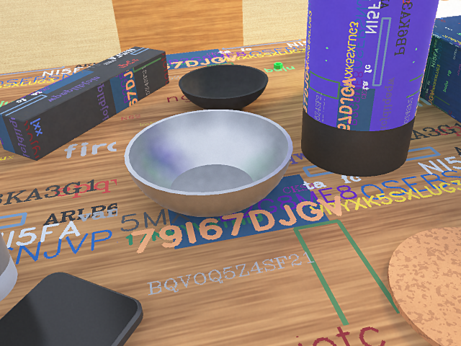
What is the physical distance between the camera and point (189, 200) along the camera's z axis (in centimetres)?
27.1

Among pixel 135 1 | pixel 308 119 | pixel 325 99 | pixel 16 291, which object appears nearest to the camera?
pixel 16 291

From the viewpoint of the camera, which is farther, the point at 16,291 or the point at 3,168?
the point at 3,168

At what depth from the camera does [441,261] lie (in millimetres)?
262

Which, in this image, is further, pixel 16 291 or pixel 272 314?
pixel 16 291

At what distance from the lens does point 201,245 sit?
0.29 metres

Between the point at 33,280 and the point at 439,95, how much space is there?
1.265 feet

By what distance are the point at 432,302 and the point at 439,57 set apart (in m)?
0.27

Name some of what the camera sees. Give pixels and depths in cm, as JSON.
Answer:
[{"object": "box", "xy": [80, 101], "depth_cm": 41.2}]

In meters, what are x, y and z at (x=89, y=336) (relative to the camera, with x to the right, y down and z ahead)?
(-0.071, 0.082, 0.225)

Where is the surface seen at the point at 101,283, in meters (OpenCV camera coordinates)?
(-0.077, 0.066, 0.265)

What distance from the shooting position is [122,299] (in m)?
0.24

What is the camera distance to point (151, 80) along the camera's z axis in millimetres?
492

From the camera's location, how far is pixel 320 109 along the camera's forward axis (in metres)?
0.33

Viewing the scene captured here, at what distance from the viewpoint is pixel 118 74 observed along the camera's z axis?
44.6cm

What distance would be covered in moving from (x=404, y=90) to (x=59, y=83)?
313mm

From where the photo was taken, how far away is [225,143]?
1.199ft

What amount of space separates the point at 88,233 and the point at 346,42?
21.5 centimetres
